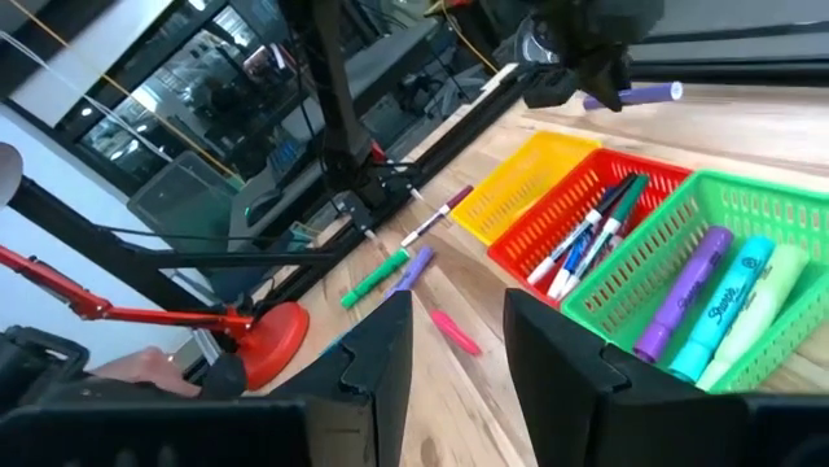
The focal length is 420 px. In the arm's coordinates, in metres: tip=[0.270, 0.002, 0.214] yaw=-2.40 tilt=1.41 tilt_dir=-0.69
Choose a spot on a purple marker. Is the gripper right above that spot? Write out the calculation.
Purple marker: at (715, 244)
Spot straight below the gripper: below the image
Offset right in the image ≈ 0.098 m
Offset up in the image ≈ 0.171 m
Image right, in the arm's axes = (cos(yaw), sin(yaw)) = (cos(-2.40), sin(-2.40)) = (-0.737, -0.675)
Image up, in the arm's axes = (-sin(yaw), cos(yaw)) = (0.675, -0.737)
Move = offset right × image right + offset up × image up = 0.098 × (-0.737, -0.675) + 0.171 × (0.675, -0.737) = (0.043, -0.192) m
Goal = tip + move = (0.270, 0.002) + (0.043, -0.192) = (0.313, -0.190) m
Length of the move = √(0.043² + (-0.192)²) = 0.197 m
Lined up (within 0.02 m)? 0.197 ≥ 0.02, so no
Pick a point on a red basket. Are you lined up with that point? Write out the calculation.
Red basket: at (522, 247)
Spot straight below the gripper: below the image
Offset right in the image ≈ -0.033 m
Offset up in the image ≈ 0.259 m
Image right, in the arm's axes = (cos(yaw), sin(yaw)) = (cos(-2.40), sin(-2.40)) = (-0.737, -0.675)
Image up, in the arm's axes = (-sin(yaw), cos(yaw)) = (0.675, -0.737)
Move = offset right × image right + offset up × image up = -0.033 × (-0.737, -0.675) + 0.259 × (0.675, -0.737) = (0.199, -0.169) m
Goal = tip + move = (0.270, 0.002) + (0.199, -0.169) = (0.469, -0.167) m
Length of the move = √(0.199² + (-0.169)²) = 0.261 m
Lined up (within 0.02 m)? 0.261 ≥ 0.02, so no
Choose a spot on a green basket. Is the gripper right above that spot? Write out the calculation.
Green basket: at (758, 208)
Spot straight below the gripper: below the image
Offset right in the image ≈ 0.129 m
Offset up in the image ≈ 0.166 m
Image right, in the arm's axes = (cos(yaw), sin(yaw)) = (cos(-2.40), sin(-2.40)) = (-0.737, -0.675)
Image up, in the arm's axes = (-sin(yaw), cos(yaw)) = (0.675, -0.737)
Move = offset right × image right + offset up × image up = 0.129 × (-0.737, -0.675) + 0.166 × (0.675, -0.737) = (0.017, -0.209) m
Goal = tip + move = (0.270, 0.002) + (0.017, -0.209) = (0.287, -0.207) m
Length of the move = √(0.017² + (-0.209)²) = 0.210 m
Lined up (within 0.02 m)? 0.210 ≥ 0.02, so no
